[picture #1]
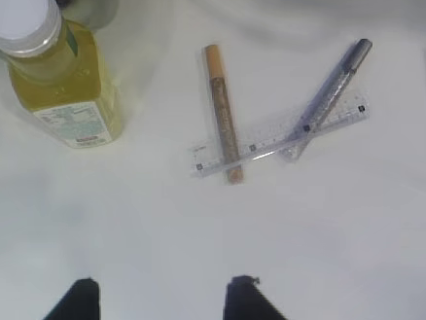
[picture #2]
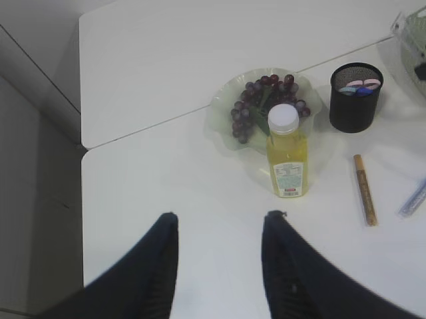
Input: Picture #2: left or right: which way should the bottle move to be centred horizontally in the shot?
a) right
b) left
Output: b) left
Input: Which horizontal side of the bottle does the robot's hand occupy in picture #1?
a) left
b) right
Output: b) right
